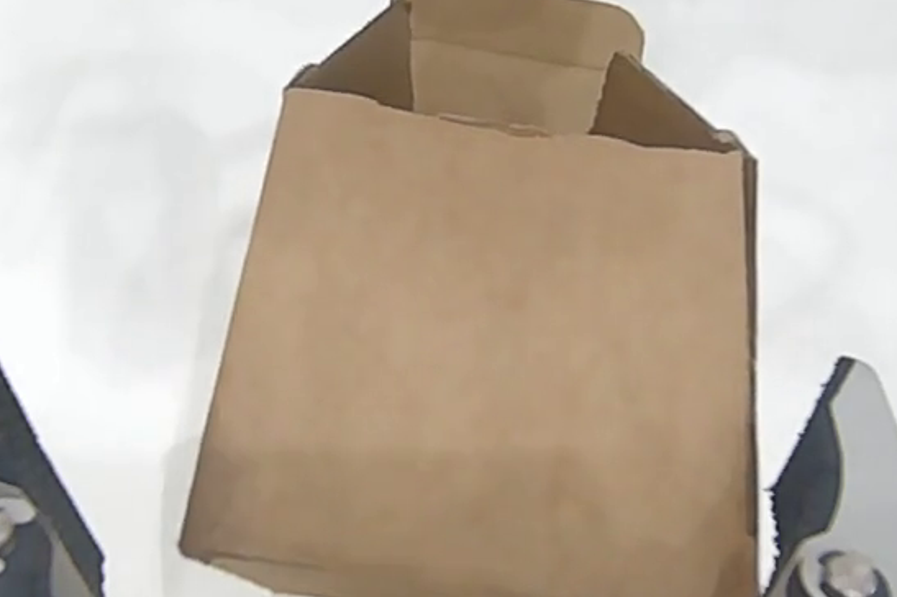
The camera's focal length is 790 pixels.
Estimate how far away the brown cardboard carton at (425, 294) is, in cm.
12.2
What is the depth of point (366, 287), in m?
0.12
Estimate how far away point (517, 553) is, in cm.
10.4
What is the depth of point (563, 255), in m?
0.12
